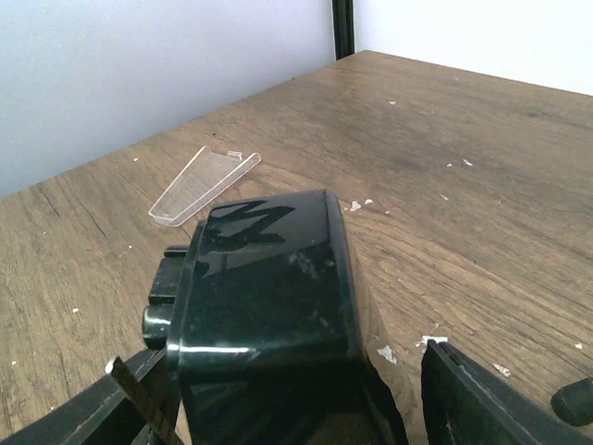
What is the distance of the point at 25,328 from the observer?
0.322 meters

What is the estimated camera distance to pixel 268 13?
68.7 centimetres

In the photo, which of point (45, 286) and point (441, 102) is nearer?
point (45, 286)

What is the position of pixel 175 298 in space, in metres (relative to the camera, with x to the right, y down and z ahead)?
(-0.019, 0.012, 0.060)

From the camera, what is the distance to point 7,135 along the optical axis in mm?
528

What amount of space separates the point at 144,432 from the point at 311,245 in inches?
2.19

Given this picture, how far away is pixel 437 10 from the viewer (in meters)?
0.627

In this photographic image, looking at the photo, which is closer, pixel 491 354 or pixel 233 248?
pixel 233 248

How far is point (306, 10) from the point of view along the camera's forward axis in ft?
2.400

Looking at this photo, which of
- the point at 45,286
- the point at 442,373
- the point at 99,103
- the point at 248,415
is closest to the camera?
the point at 248,415

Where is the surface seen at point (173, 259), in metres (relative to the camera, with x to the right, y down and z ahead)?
(-0.022, 0.007, 0.070)

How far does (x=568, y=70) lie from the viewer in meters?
0.520

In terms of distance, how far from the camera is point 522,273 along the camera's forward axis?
11.79 inches

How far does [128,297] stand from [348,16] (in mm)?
682

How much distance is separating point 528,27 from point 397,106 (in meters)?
0.203

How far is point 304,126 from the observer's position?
21.43 inches

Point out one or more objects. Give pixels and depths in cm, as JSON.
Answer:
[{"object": "small black metronome", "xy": [267, 285], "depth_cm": 5.9}]

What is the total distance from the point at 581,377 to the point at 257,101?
21.74 inches
